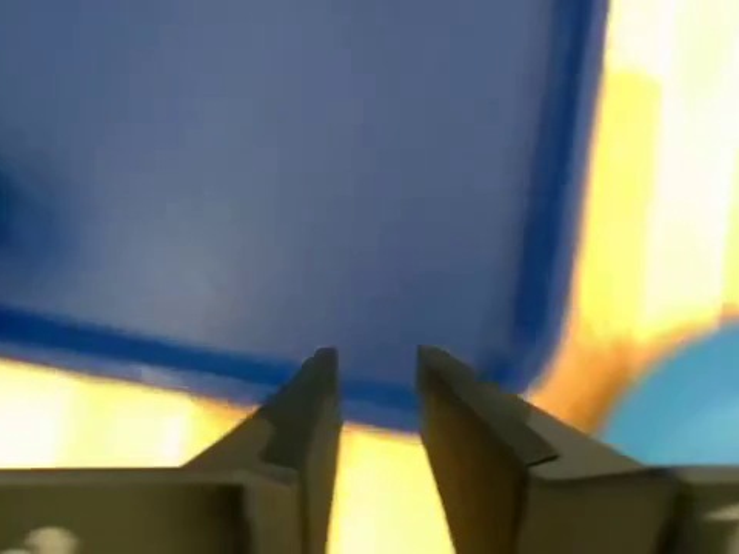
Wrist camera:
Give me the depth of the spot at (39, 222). approximately 23.3cm
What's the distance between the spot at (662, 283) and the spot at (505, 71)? approximately 14.2cm
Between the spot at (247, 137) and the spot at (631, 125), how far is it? approximately 21.0cm
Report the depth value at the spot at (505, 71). approximately 27.8cm
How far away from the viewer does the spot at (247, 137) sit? approximately 25.3cm
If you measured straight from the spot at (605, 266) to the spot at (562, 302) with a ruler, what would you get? approximately 4.1cm
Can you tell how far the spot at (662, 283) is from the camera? approximately 27.6cm
